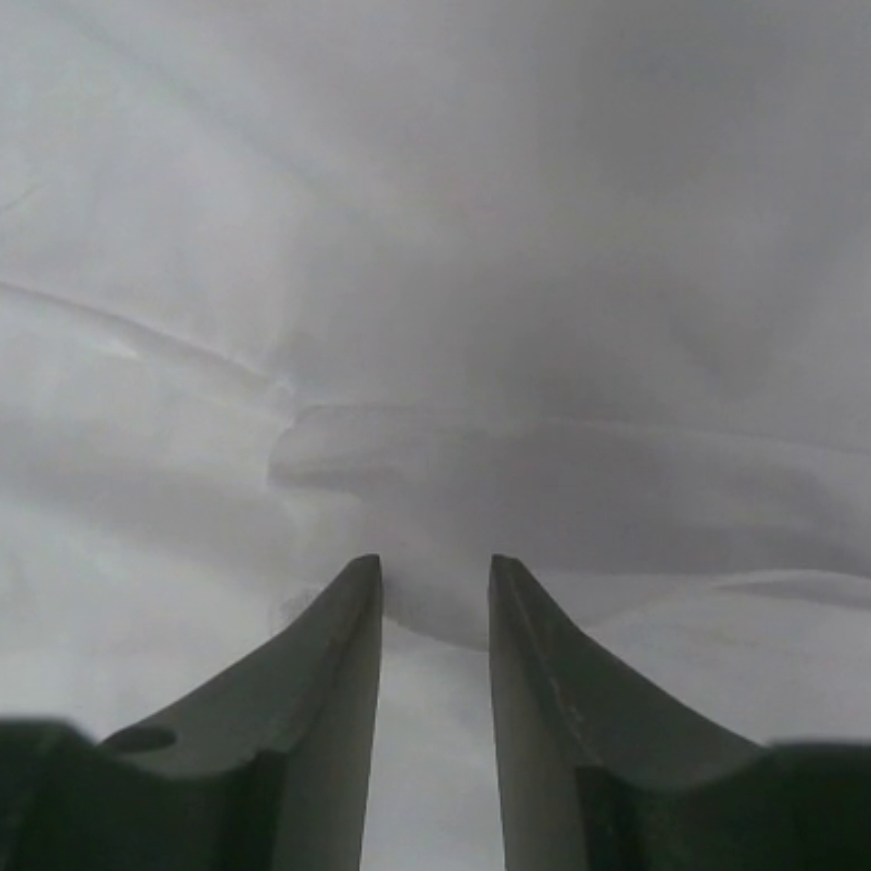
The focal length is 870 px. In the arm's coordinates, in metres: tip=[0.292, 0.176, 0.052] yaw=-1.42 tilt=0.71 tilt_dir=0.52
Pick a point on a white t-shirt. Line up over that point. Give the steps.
White t-shirt: pixel (56, 385)
Where the gripper would land: (483, 532)
Gap right in the image: about -0.105 m
Gap up in the image: about 0.028 m
Image right, in the arm's axes = (cos(yaw), sin(yaw)) = (cos(-1.42), sin(-1.42)) = (0.150, -0.989)
Image up, in the arm's axes = (-sin(yaw), cos(yaw)) = (0.989, 0.150)
Move = gap right * image right + gap up * image up = -0.105 * (0.150, -0.989) + 0.028 * (0.989, 0.150) = (0.012, 0.108) m
New position = tip + move = (0.292, 0.176) + (0.012, 0.108) = (0.304, 0.284) m
Distance to move = sqrt(0.012^2 + 0.108^2) = 0.109 m
Lined up before the move (within 0.02 m)? 0.109 >= 0.02, so no
